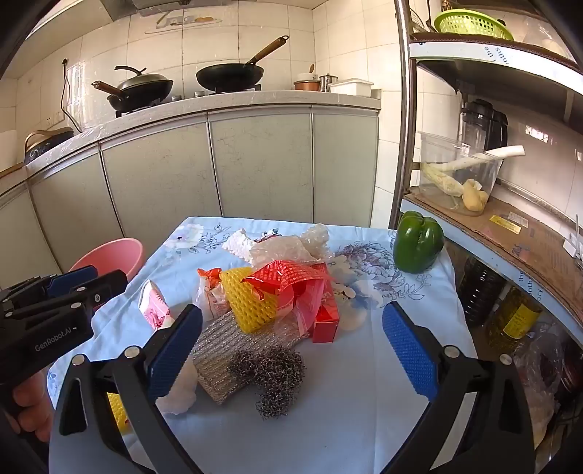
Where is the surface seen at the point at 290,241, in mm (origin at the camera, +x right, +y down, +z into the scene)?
(-3, 1, 253)

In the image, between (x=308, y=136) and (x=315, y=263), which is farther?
(x=308, y=136)

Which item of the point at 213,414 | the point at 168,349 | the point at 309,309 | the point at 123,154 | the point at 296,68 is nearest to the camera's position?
the point at 168,349

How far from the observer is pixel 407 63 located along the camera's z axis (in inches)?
13.18

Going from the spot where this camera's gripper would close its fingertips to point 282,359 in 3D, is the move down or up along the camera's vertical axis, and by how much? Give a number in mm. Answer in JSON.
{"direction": "down", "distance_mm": 65}

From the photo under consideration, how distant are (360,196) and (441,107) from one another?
1.979 feet

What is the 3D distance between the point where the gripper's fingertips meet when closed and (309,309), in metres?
0.099

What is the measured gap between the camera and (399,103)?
0.767 meters

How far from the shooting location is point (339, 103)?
782 millimetres

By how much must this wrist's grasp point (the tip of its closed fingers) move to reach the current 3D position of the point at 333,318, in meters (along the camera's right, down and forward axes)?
(0.038, 0.039, 0.079)

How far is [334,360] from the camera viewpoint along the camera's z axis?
205mm

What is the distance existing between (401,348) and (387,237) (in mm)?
318

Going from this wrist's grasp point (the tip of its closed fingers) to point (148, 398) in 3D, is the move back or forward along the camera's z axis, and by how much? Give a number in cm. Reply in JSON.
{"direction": "back", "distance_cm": 8.5}

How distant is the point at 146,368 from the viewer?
0.184 ft

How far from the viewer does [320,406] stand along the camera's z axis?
0.162 metres

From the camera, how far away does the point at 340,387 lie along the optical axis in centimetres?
17.7

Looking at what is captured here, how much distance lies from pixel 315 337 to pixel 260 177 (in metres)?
0.696

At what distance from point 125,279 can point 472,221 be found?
1.865ft

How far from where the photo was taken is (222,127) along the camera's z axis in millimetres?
658

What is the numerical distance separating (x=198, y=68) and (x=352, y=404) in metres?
1.441

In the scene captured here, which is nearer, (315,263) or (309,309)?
(309,309)

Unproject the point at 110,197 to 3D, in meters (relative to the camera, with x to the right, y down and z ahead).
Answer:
(-0.629, -0.150, 0.574)

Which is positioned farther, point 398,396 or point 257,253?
point 257,253

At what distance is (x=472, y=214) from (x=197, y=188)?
0.822 meters

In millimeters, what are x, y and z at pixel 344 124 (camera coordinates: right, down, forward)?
(220, -497, 850)

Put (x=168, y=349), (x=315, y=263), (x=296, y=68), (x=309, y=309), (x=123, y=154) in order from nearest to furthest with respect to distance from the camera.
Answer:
(x=168, y=349), (x=309, y=309), (x=315, y=263), (x=123, y=154), (x=296, y=68)

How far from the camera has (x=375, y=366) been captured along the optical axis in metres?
0.193
